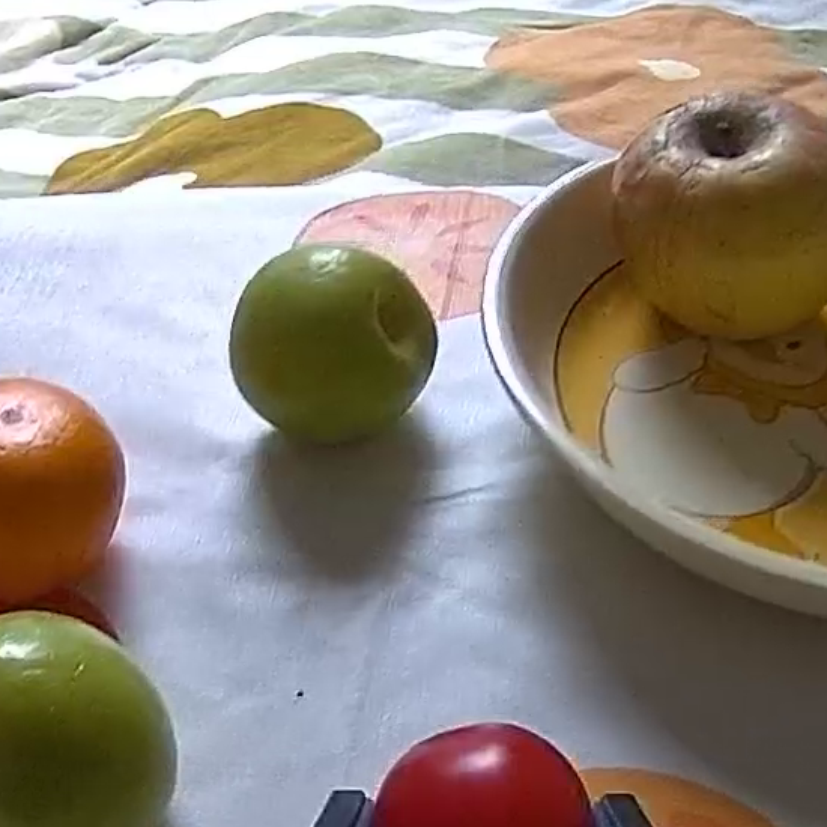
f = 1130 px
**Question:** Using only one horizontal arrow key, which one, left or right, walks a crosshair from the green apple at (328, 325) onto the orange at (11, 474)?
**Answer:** Left

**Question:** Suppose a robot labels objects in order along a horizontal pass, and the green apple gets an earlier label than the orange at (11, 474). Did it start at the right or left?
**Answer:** Right

